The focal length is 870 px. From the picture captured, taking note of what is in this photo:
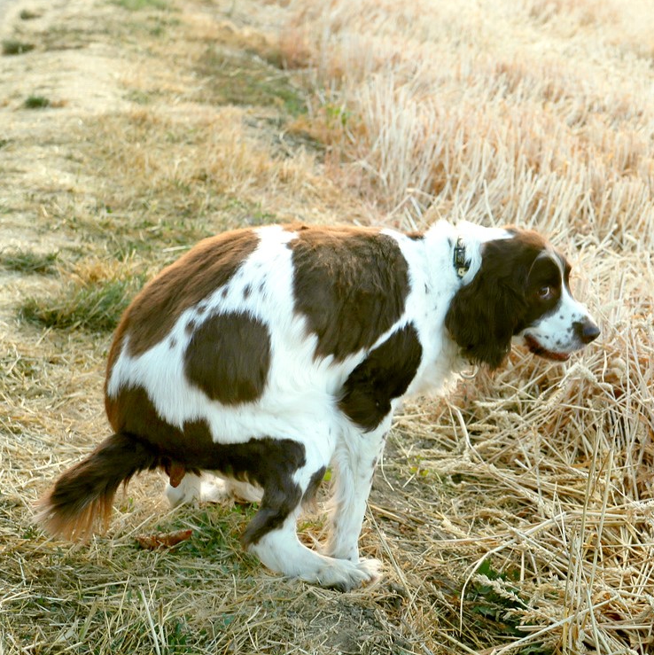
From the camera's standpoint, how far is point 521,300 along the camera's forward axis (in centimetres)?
319

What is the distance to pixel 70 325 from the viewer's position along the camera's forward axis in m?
4.36

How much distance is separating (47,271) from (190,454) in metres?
2.36

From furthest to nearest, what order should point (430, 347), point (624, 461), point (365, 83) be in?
point (365, 83), point (624, 461), point (430, 347)

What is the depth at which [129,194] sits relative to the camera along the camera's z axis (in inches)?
229

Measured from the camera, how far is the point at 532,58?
9.40 metres

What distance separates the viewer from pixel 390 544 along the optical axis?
3.39m

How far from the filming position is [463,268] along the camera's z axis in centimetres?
314

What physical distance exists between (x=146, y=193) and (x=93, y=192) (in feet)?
1.14

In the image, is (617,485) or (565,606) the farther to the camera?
(617,485)

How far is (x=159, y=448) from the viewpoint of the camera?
2.85 metres

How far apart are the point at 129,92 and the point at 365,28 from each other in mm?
3276

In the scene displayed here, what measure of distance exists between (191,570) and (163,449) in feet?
1.48

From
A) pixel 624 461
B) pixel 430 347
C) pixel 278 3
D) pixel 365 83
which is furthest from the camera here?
pixel 278 3

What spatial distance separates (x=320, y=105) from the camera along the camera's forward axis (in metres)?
8.19

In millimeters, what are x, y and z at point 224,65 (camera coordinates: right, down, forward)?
(-1109, -2843, 9437)

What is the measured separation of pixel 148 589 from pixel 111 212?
3.29 meters

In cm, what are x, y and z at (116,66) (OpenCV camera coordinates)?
(-212, -264, 880)

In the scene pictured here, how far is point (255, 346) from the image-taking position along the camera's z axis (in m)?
2.78

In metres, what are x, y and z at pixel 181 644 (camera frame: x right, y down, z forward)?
(-0.44, 0.96, 2.65)

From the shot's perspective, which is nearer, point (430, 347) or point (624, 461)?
point (430, 347)

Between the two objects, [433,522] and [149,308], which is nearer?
[149,308]

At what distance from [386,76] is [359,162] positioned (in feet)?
6.36
